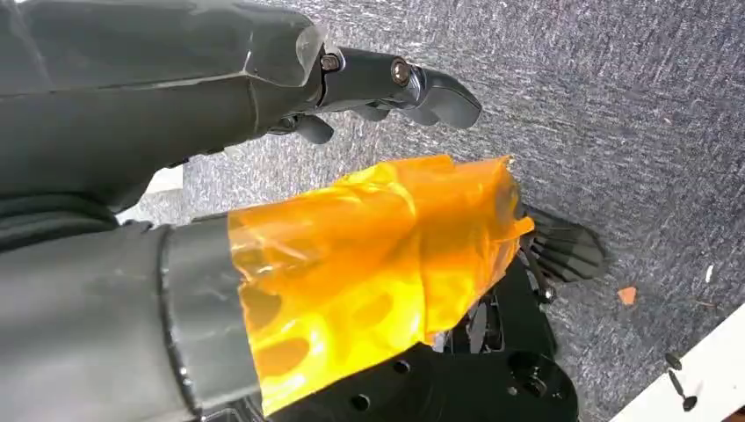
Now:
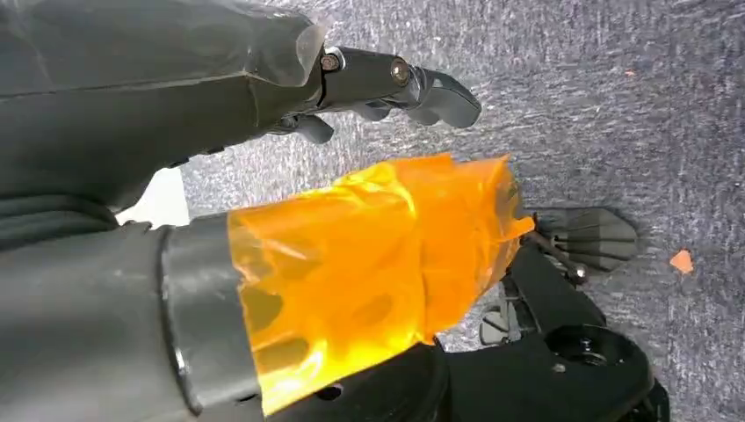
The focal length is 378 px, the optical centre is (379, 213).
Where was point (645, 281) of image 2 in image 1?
[590, 298]
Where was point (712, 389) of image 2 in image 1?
[601, 391]
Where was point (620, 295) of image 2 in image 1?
[566, 302]
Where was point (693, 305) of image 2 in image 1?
[618, 329]
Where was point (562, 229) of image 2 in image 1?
[543, 235]
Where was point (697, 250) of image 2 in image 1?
[643, 290]
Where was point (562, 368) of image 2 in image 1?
[515, 391]
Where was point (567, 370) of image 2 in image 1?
[517, 394]
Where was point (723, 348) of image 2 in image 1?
[623, 366]
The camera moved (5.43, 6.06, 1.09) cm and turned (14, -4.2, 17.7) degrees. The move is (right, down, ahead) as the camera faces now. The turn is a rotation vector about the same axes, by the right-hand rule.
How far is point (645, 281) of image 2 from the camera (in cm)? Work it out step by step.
In image 1: (590, 298)
Lens distortion: small
With the camera's turn undone = (590, 298) rotated by (-14, 4.2, -17.7) degrees = (677, 324)
Parallax in y = 324 - 281 = 43 px
Pixels from centre = 324 - 213 = 111 px
Depth = (focal length * move down - pixels from centre * move ahead) / parallax = (378 * 6.06 - 111 * 1.09) / 43 = (2290.68 - 120.99) / 43 = 2169.69 / 43 = 50.5 cm
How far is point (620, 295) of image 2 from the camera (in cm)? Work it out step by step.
In image 1: (566, 302)
Lens distortion: small
With the camera's turn undone = (566, 302) rotated by (-14, 4.2, -17.7) degrees = (653, 336)
Parallax in y = 336 - 295 = 41 px
Pixels from centre = 336 - 213 = 123 px
Depth = (focal length * move down - pixels from centre * move ahead) / parallax = (378 * 6.06 - 123 * 1.09) / 41 = (2290.68 - 134.07) / 41 = 2156.61 / 41 = 52.6 cm
